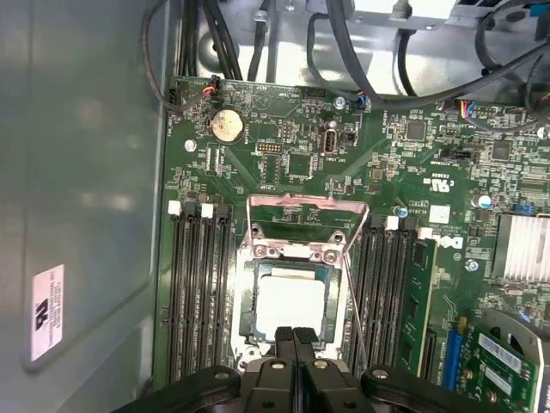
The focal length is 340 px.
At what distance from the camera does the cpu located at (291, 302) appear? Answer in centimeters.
22.5 cm
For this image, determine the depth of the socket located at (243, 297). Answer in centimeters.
23.1 cm
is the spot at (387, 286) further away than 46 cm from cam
no
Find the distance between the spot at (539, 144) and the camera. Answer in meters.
0.224 m
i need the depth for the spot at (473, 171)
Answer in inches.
8.9 in
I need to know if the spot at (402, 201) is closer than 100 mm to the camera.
no
